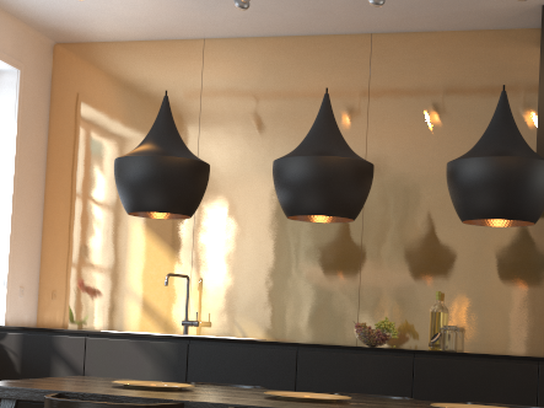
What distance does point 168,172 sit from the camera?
445cm

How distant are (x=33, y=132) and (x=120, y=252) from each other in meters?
0.97

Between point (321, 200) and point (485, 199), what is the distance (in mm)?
624

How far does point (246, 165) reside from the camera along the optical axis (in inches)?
270

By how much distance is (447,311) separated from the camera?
6.45 m

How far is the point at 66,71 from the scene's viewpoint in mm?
7237

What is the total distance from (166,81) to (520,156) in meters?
3.40

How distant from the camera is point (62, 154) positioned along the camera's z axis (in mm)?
7174

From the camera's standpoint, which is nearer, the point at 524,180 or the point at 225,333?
the point at 524,180

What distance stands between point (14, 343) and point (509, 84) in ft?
10.8

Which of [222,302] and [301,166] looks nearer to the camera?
[301,166]

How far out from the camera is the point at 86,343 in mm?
6219

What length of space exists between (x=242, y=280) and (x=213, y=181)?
66 centimetres

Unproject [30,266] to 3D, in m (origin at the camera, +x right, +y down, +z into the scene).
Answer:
(-1.58, 0.40, 6.97)

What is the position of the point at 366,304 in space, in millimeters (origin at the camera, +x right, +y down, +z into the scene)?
(566, 606, 6573)

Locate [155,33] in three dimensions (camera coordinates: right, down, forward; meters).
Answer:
(-0.75, -1.08, 6.96)

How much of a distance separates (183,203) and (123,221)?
257cm

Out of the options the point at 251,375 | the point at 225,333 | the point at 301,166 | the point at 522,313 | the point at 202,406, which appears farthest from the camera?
the point at 225,333

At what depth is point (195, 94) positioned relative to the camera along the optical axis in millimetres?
6999

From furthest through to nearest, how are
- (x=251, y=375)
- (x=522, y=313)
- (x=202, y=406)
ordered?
(x=522, y=313)
(x=251, y=375)
(x=202, y=406)

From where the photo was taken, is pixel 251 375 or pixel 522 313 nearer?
pixel 251 375

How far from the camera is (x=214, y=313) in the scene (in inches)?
267

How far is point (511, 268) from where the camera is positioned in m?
6.40
